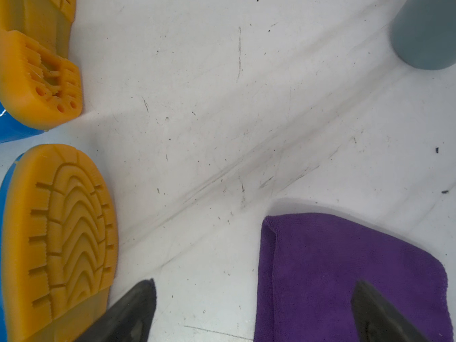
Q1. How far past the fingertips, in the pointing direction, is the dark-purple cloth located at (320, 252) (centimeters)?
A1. 8.4 centimeters from the fingertips.

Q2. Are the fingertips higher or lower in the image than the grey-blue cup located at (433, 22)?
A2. The fingertips are lower in the image.

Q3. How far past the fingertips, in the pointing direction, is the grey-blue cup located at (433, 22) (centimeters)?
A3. 15.8 centimeters from the fingertips.

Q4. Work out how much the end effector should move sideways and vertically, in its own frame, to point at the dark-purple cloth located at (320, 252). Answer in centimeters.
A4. It's 5.6 centimeters right and 6.7 centimeters down in the gripper's frame.

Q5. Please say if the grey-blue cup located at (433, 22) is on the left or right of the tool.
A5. Should be right.

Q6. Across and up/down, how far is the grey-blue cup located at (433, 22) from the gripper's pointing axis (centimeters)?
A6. The sideways and vertical offset from the gripper's axis to the grey-blue cup located at (433, 22) is 14.7 centimeters right and 10.2 centimeters up.

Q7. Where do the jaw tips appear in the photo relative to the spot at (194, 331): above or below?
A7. The jaw tips appear above the spot at (194, 331) in the photo.

